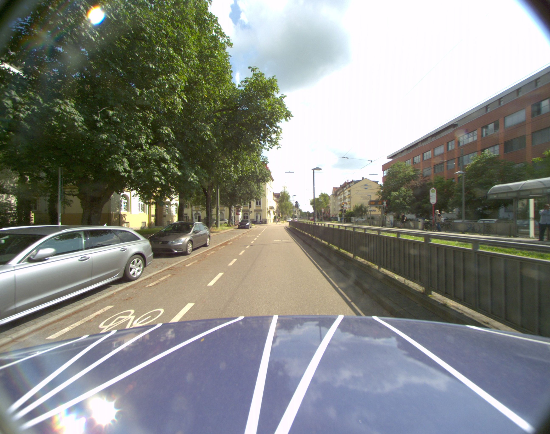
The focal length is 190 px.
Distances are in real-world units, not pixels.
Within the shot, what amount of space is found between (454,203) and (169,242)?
34.2 m

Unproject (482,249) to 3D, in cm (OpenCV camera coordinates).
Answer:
(1027, 149, 962)

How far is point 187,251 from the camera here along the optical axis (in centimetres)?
845

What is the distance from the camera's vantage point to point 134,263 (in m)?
5.06

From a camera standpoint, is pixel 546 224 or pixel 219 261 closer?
pixel 219 261

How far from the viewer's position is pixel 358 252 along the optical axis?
18.1 feet

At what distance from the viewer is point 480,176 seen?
81.7 feet

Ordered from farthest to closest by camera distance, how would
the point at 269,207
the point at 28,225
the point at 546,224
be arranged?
the point at 269,207, the point at 28,225, the point at 546,224

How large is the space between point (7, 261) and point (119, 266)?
181 cm

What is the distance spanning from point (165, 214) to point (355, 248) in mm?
35916

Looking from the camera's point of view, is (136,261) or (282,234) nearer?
(136,261)

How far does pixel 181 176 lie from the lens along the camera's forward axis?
7.56 m

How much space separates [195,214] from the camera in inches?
2247

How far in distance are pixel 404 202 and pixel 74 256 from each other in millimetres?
36780

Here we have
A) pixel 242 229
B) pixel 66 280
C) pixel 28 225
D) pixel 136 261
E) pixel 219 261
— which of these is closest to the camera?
pixel 66 280

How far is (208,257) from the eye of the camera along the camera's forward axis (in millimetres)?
8823

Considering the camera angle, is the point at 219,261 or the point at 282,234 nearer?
the point at 219,261

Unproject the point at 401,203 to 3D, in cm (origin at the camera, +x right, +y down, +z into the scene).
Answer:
(2024, -253, 3127)

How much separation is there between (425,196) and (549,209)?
26.2m

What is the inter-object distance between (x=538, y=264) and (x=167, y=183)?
1314 cm

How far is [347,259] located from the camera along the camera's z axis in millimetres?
6329

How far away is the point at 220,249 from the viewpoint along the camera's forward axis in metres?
11.4

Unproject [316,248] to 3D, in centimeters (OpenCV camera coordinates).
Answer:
(208, 149, 990)
